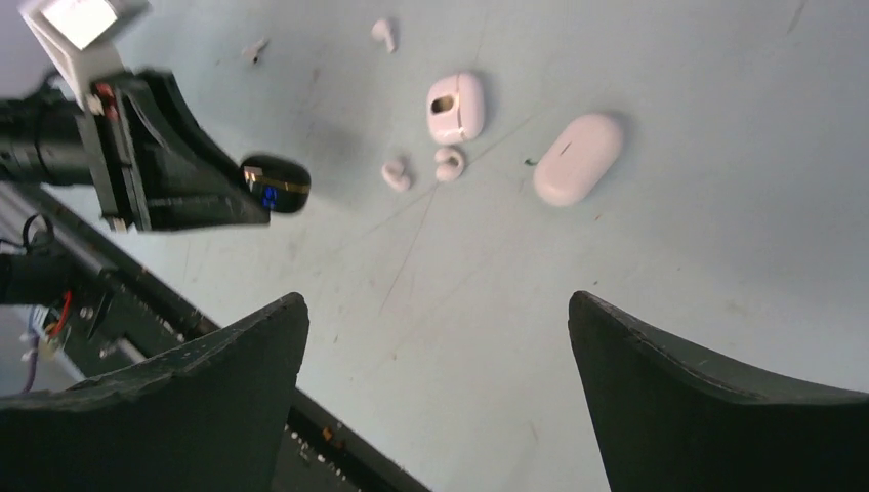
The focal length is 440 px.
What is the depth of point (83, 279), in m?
0.54
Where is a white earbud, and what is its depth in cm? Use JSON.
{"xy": [448, 156], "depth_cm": 34.5}
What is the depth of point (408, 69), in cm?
38.3
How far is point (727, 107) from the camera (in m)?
0.28
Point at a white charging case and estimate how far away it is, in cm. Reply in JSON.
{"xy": [457, 108], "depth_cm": 33.0}
